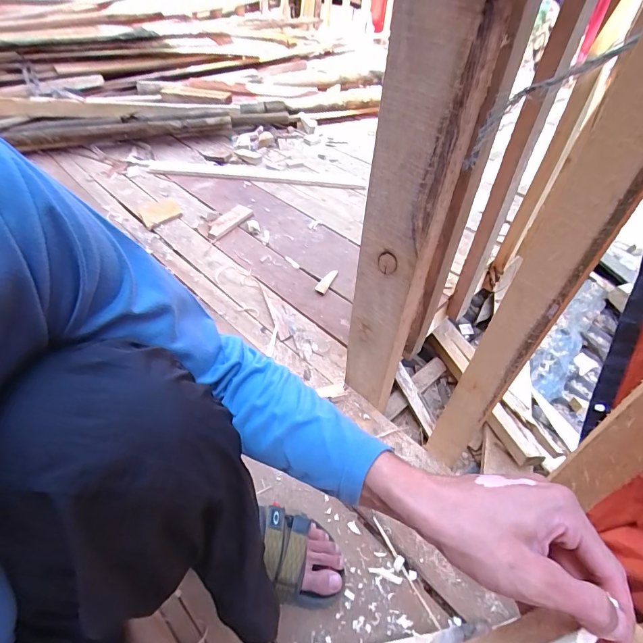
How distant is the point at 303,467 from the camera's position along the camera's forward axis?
1.028 ft

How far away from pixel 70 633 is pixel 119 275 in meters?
0.349

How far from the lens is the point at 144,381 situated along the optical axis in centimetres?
20.6

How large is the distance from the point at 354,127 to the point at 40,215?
1.716m

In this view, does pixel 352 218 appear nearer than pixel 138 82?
Yes

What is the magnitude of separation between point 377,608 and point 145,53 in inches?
102.01

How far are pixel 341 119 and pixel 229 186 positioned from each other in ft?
2.309

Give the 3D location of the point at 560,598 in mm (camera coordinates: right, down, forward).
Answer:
(130, 150, 205)

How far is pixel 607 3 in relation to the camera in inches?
23.37

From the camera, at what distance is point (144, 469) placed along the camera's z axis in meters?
0.192

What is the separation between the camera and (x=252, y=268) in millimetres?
1038

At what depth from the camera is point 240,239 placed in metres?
1.137

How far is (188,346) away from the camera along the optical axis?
1.006 ft

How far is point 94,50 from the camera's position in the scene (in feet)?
6.458

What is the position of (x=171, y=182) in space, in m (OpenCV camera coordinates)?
(-0.562, -0.524, 1.413)

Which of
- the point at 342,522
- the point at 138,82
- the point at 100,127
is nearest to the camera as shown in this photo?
the point at 342,522

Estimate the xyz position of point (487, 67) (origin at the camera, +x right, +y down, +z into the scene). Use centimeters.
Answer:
(14.3, -21.8, 32.4)

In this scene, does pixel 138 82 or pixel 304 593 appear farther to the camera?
pixel 138 82

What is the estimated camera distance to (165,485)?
20.1 centimetres

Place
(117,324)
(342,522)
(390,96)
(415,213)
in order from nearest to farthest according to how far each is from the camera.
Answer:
(117,324) → (390,96) → (415,213) → (342,522)

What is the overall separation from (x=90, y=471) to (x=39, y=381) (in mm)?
57

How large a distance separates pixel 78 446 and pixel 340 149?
1703mm

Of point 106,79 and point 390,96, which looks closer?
point 390,96
